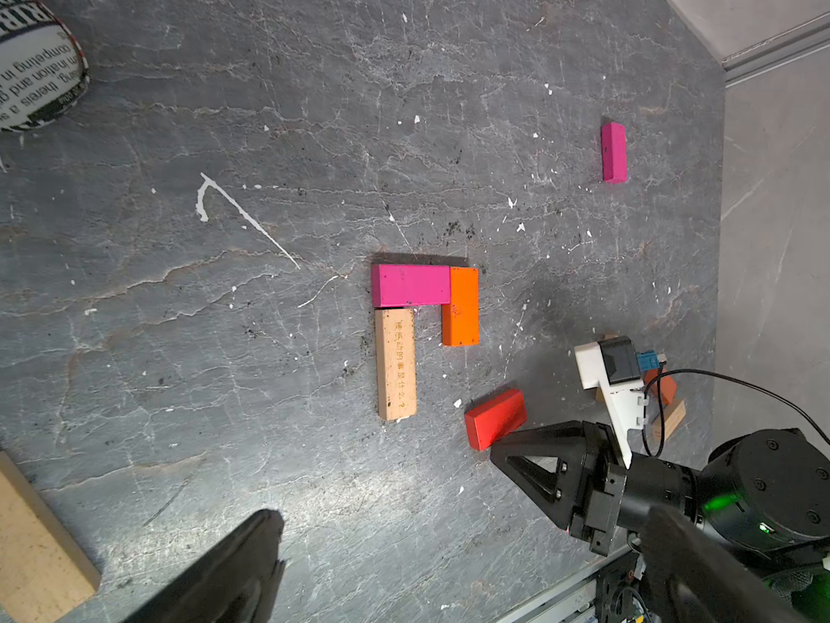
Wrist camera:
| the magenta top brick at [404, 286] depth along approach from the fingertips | 19 cm |
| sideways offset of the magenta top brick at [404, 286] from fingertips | left 4 cm |
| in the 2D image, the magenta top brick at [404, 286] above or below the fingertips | above |
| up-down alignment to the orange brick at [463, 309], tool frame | down 4 cm |
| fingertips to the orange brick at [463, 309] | 22 cm |
